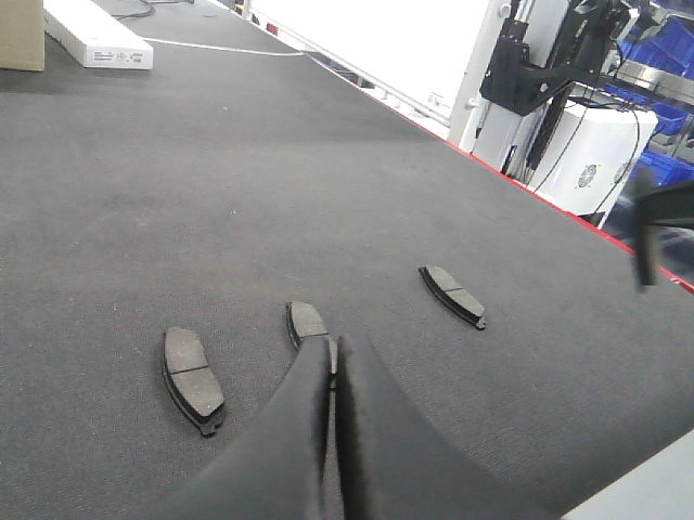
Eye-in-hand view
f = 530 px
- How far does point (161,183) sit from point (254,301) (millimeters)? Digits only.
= 266
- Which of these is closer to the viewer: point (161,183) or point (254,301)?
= point (254,301)
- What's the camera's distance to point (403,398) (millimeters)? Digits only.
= 96
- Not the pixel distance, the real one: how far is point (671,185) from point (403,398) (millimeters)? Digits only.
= 307
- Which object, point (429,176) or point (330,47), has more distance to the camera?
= point (330,47)
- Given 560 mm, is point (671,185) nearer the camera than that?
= yes
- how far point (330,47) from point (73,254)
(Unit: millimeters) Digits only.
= 1265
